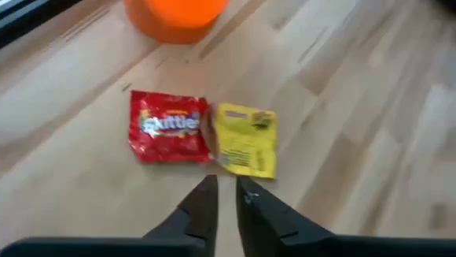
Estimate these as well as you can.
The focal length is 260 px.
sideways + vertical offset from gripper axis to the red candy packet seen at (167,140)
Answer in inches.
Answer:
left: 1.8 in / down: 0.9 in
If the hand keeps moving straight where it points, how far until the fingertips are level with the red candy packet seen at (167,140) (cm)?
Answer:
roughly 12.8 cm
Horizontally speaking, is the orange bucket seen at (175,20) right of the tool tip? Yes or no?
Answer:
no
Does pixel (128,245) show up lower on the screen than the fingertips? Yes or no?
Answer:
yes
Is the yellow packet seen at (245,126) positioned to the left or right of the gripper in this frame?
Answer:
right
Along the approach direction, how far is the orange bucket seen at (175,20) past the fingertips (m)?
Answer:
roughly 0.180 m
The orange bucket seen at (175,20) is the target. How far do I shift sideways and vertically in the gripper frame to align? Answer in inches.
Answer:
left: 1.6 in / up: 3.3 in
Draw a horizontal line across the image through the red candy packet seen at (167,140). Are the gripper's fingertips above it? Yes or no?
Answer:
no
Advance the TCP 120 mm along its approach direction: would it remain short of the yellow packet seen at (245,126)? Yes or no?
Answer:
yes
